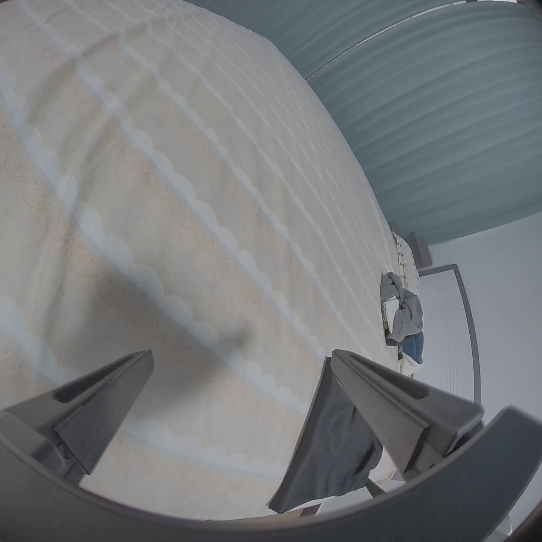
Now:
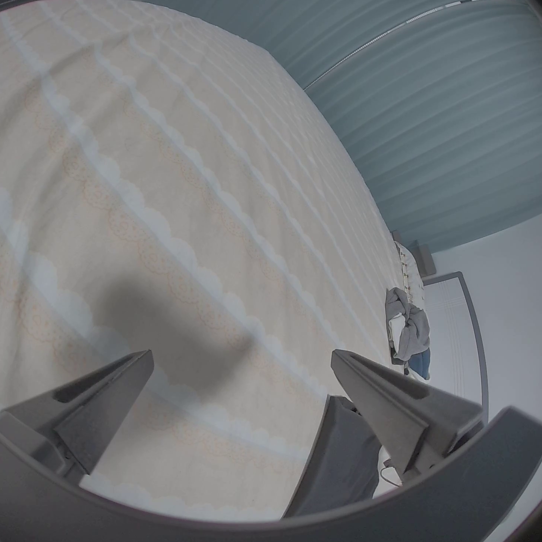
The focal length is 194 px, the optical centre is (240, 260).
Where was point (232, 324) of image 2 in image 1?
[245, 276]
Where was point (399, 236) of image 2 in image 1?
[396, 227]
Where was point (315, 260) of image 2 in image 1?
[314, 234]
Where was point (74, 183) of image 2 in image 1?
[115, 149]
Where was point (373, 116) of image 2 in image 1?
[374, 108]
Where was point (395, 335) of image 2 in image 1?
[389, 316]
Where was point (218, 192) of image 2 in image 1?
[233, 167]
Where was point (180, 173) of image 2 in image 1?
[201, 149]
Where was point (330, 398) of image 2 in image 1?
[327, 360]
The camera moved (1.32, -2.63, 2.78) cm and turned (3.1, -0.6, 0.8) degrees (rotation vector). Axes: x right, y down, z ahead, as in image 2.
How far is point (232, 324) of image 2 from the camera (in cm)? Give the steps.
Same point in image 1: (245, 276)
Lens distortion: small
With the camera's turn undone = (245, 276) rotated by (-3.1, 0.6, -0.8) degrees = (247, 287)
Parallax in y = 287 - 324 = -37 px
Pixels from centre = 287 - 260 = 27 px
Depth = (focal length * move down - pixels from centre * move ahead) / parallax = (194 * (-2.63) - 27 * 2.78) / (-37) = (-510.22 - 75.06) / (-37) = -585.28 / (-37) = 15.8 cm
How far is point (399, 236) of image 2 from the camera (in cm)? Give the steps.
Same point in image 1: (396, 227)
Lens distortion: too large to triangulate
Depth ~ 137.7 cm
